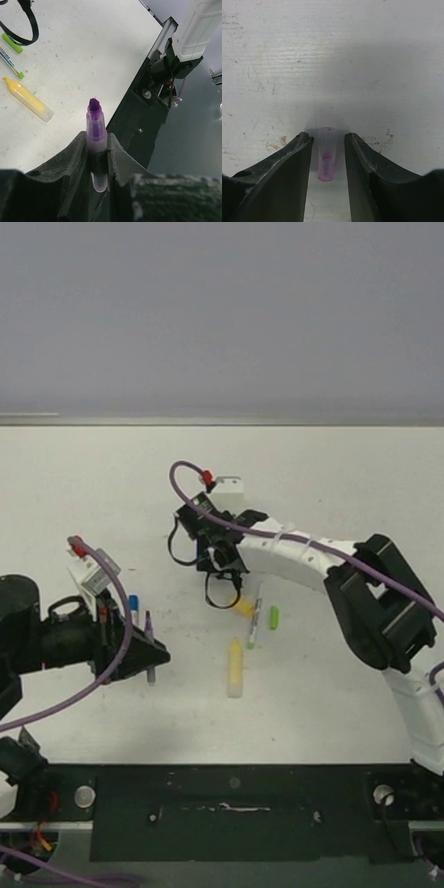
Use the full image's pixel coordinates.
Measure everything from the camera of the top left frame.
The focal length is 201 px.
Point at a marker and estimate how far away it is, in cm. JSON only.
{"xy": [29, 99], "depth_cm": 34.9}
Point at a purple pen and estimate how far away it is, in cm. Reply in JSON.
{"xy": [95, 122], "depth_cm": 9.2}
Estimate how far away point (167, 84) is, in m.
0.605
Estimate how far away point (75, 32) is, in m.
0.468
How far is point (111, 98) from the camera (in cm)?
46.8
